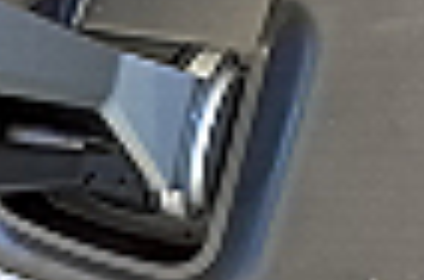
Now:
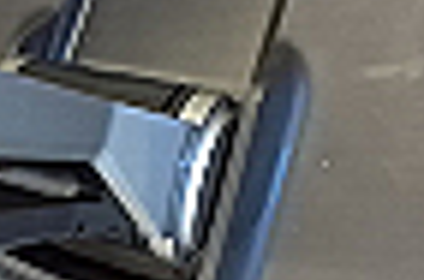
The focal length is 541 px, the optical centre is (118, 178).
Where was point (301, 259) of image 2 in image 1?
[309, 213]
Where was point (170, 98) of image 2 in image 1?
[176, 56]
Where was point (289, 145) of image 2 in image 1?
[296, 104]
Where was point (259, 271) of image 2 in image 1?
[268, 226]
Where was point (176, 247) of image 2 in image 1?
[186, 205]
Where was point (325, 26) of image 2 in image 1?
out of view
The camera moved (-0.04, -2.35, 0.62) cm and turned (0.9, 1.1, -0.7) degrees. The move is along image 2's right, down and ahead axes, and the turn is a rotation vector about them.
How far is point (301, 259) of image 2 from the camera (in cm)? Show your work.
Match in image 1: (309, 213)
Lens distortion: small
Corrected for the turn = (309, 213) rotated by (-0.9, -1.1, 0.7) degrees = (297, 224)
Disparity in y = 224 − 259 = -35 px
Pixels from centre = 224 − 178 = 46 px
Depth = (focal length × move down − pixels from centre × move ahead) / disparity = (541 × (-2.35) − 46 × 0.62) / (-35) = (-1271.35 − 28.52) / (-35) = -1299.87 / (-35) = 37.1 cm
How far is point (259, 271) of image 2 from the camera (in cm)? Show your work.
Match in image 1: (268, 226)
Lens distortion: small
Corrected for the turn = (268, 226) rotated by (-0.9, -1.1, 0.7) degrees = (256, 236)
Disparity in y = 236 − 271 = -35 px
Pixels from centre = 236 − 178 = 58 px
Depth = (focal length × move down − pixels from centre × move ahead) / disparity = (541 × (-2.35) − 58 × 0.62) / (-35) = (-1271.35 − 35.96) / (-35) = -1307.31 / (-35) = 37.4 cm
